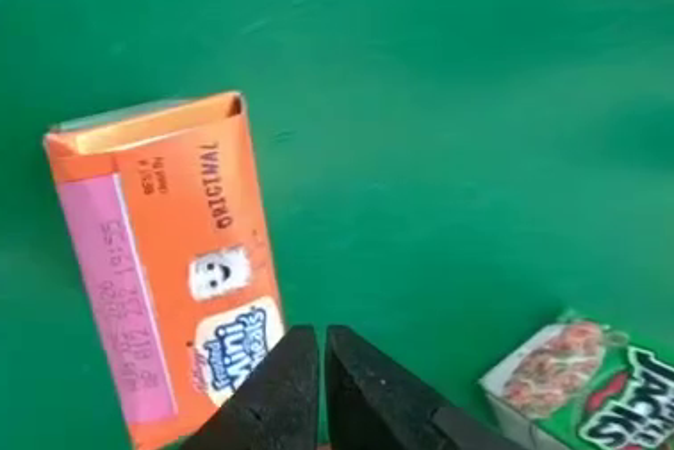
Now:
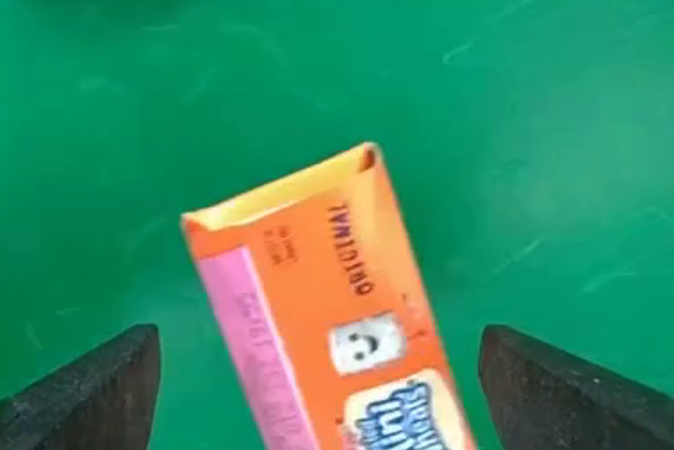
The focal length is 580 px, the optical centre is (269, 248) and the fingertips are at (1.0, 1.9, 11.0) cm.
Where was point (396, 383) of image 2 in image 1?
[241, 308]
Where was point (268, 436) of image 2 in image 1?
[116, 362]
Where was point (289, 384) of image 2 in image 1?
[146, 310]
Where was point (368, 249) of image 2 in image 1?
[230, 186]
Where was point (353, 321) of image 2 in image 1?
[212, 252]
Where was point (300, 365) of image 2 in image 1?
[159, 291]
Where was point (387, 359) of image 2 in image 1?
[236, 287]
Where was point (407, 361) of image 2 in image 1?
[251, 289]
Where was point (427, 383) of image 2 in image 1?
[263, 308]
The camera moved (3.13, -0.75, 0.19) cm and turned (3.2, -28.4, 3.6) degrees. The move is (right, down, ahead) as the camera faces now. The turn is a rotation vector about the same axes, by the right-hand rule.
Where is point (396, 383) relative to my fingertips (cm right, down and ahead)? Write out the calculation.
Match in image 1: (241, 308)
Lens distortion: small
Corrected for the turn = (241, 308) rotated by (-3.2, 28.4, -3.6) degrees = (554, 342)
Shift in x = 554 − 396 = 158 px
Pixels from centre = 554 − 269 = 285 px
Depth = (focal length × move right − pixels from centre × move ahead) ÷ shift = (580 × 3.13 − 285 × 0.19) ÷ 158 = (1815.4 − 54.15) ÷ 158 = 1761.25 ÷ 158 = 11.1 cm
Right of the camera = (x − centre x) × depth ÷ focal length = (396 − 269) × 11.1 ÷ 580 = 2.4 cm
Down from the camera = (y − centre y) × depth ÷ focal length = (383 − 248) × 11.1 ÷ 580 = 2.6 cm
Offset = (right, down, depth) − fingertips = (2.4, 2.6, 11.1) − (1.0, 1.9, 11.0) = (1.4, 0.7, 0.1) cm
Would closing now pinch that exact spot? yes
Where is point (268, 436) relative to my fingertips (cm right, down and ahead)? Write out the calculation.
Match in image 1: (116, 362)
Lens distortion: small
Corrected for the turn = (116, 362) rotated by (-3.2, 28.4, -3.6) degrees = (418, 397)
Shift in x = 418 − 268 = 150 px
Pixels from centre = 418 − 269 = 149 px
Depth = (focal length × move right − pixels from centre × move ahead) ÷ shift = (580 × 3.13 − 149 × 0.19) ÷ 150 = (1815.4 − 28.31) ÷ 150 = 1787.09 ÷ 150 = 11.9 cm
Right of the camera = (x − centre x) × depth ÷ focal length = (268 − 269) × 11.9 ÷ 580 = 0.0 cm
Down from the camera = (y − centre y) × depth ÷ focal length = (436 − 248) × 11.9 ÷ 580 = 3.9 cm
Offset = (right, down, depth) − fingertips = (0.0, 3.9, 11.9) − (1.0, 1.9, 11.0) = (-1.0, 2.0, 0.9) cm
Would closing now pinch that exact spot? no
